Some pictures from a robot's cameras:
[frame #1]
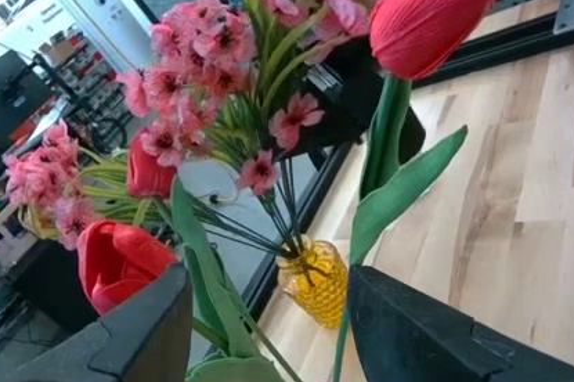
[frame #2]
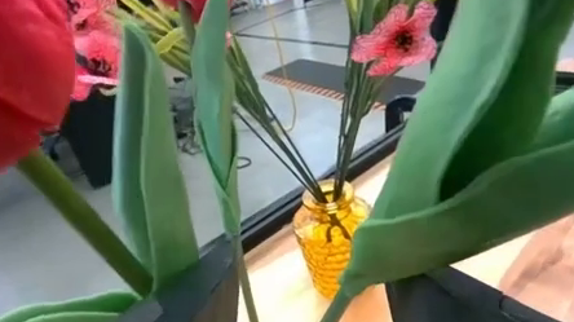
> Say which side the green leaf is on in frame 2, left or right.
Left.
